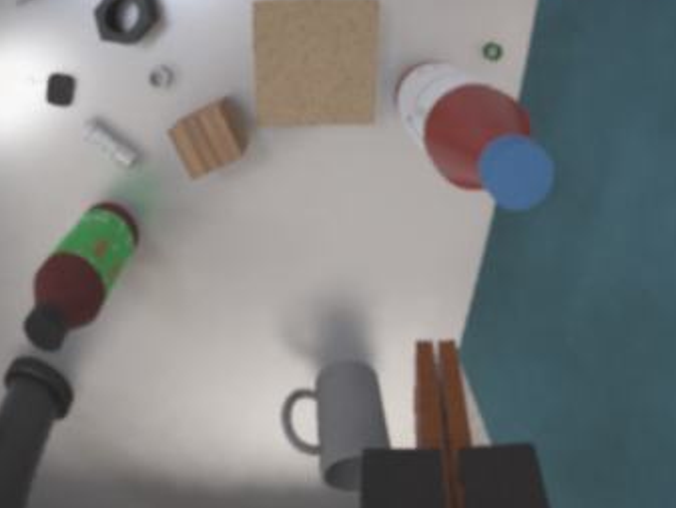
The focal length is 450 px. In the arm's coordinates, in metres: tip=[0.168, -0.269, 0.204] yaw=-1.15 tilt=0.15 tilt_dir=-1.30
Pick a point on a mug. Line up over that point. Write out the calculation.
Mug: pixel (342, 422)
Going straight down, the gripper lands at: (354, 121)
Gap right in the picture ≈ -0.030 m
Gap up in the picture ≈ -0.235 m
Picture right, in the arm's axes = (cos(yaw), sin(yaw)) = (cos(-1.15), sin(-1.15)) = (0.408, -0.913)
Picture up, in the arm's axes = (-sin(yaw), cos(yaw)) = (0.913, 0.408)
Move = gap right · picture right + gap up · picture up = -0.030 · (0.408, -0.913) + (-0.235) · (0.913, 0.408) = (-0.227, -0.068) m
New position = tip + move = (0.168, -0.269) + (-0.227, -0.068) = (-0.059, -0.337) m
Length of the move = √((-0.227)² + (-0.068)²) = 0.237 m
Lined up before moving (within 0.02 m)? 0.237 ≥ 0.02, so no
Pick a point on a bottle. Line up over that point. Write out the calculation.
Bottle: pixel (474, 133)
Going straight down, the gripper lands at: (354, 121)
Gap right in the picture ≈ 0.044 m
Gap up in the picture ≈ 0.028 m, ignoring height (the point only appears below the landing spot because of the viewpoint)
Picture right, in the arm's axes = (cos(yaw), sin(yaw)) = (cos(-1.15), sin(-1.15)) = (0.408, -0.913)
Picture up, in the arm's axes = (-sin(yaw), cos(yaw)) = (0.913, 0.408)
Move = gap right · picture right + gap up · picture up = 0.044 · (0.408, -0.913) + 0.028 · (0.913, 0.408) = (0.044, -0.029) m
New position = tip + move = (0.168, -0.269) + (0.044, -0.029) = (0.212, -0.298) m
Length of the move = √(0.044² + (-0.029)²) = 0.053 m
Lined up before moving (within 0.02 m)? 0.053 ≥ 0.02, so no
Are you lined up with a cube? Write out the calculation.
Cube: pixel (209, 137)
Going straight down, the gripper lands at: (354, 121)
Gap right in the picture ≈ -0.097 m
Gap up in the picture ≈ 0.008 m, ignoring height (the point only appears below the landing spot because of the viewpoint)
Picture right, in the arm's axes = (cos(yaw), sin(yaw)) = (cos(-1.15), sin(-1.15)) = (0.408, -0.913)
Picture up, in the arm's axes = (-sin(yaw), cos(yaw)) = (0.913, 0.408)
Move = gap right · picture right + gap up · picture up = -0.097 · (0.408, -0.913) + 0.008 · (0.913, 0.408) = (-0.032, 0.092) m
New position = tip + move = (0.168, -0.269) + (-0.032, 0.092) = (0.136, -0.177) m
Length of the move = √((-0.032)² + 0.092²) = 0.097 m
Lined up (within 0.02 m)? 0.097 ≥ 0.02, so no
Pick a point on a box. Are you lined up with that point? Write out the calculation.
Box: pixel (315, 61)
Going straight down, the gripper lands at: (354, 121)
Gap right in the picture ≈ -0.025 m
Gap up in the picture ≈ 0.049 m
Picture right, in the arm's axes = (cos(yaw), sin(yaw)) = (cos(-1.15), sin(-1.15)) = (0.408, -0.913)
Picture up, in the arm's axes = (-sin(yaw), cos(yaw)) = (0.913, 0.408)
Move = gap right · picture right + gap up · picture up = -0.025 · (0.408, -0.913) + 0.049 · (0.913, 0.408) = (0.035, 0.043) m
New position = tip + move = (0.168, -0.269) + (0.035, 0.043) = (0.203, -0.226) m
Length of the move = √(0.035² + 0.043²) = 0.055 m
Lined up (within 0.02 m)? 0.055 ≥ 0.02, so no
